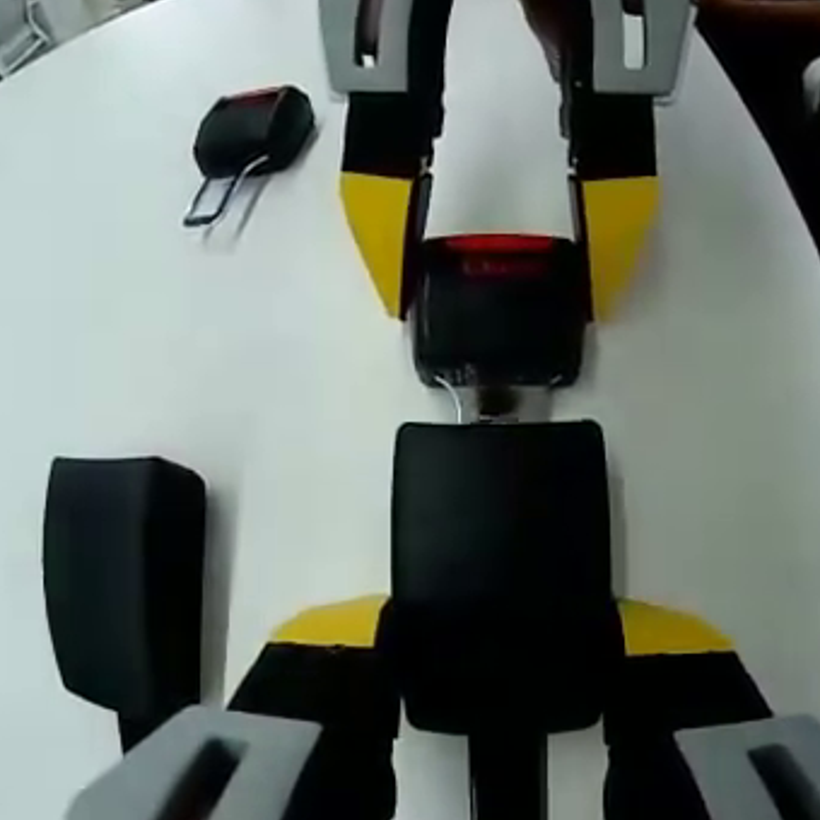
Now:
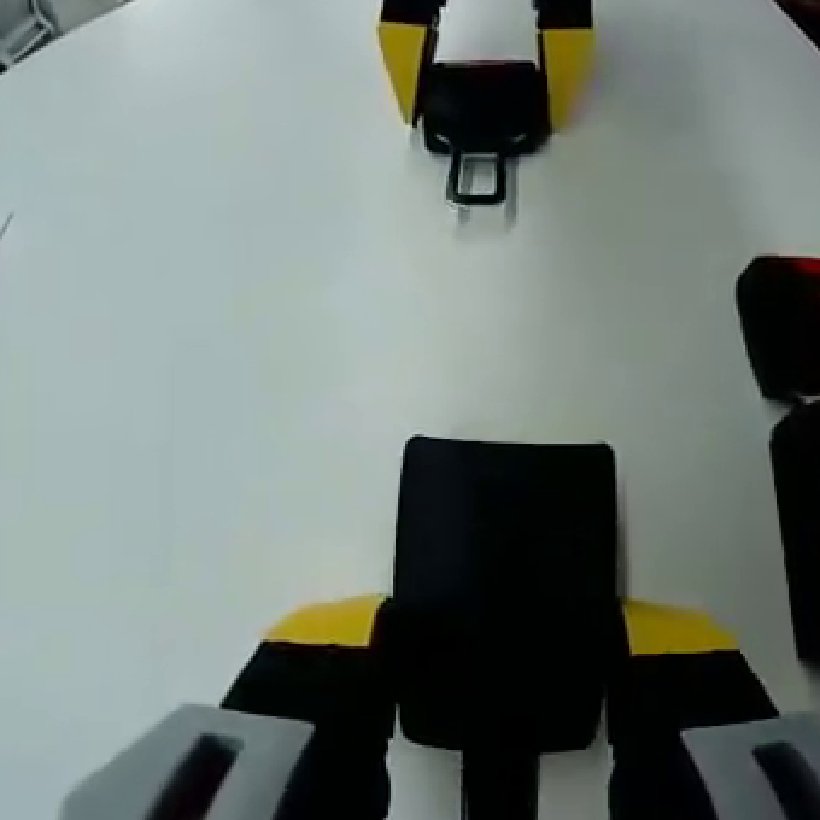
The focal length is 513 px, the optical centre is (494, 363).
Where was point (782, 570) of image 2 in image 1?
hidden
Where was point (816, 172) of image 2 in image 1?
hidden
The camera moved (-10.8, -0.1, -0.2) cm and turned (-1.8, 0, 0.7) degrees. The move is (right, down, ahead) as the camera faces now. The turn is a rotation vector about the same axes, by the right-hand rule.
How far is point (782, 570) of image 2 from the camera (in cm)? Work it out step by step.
Match in image 1: hidden, so can't triangulate
Depth by eye: about 12.5 cm
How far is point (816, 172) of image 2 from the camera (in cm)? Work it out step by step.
Match in image 1: hidden, so can't triangulate
Depth by eye: about 20.8 cm
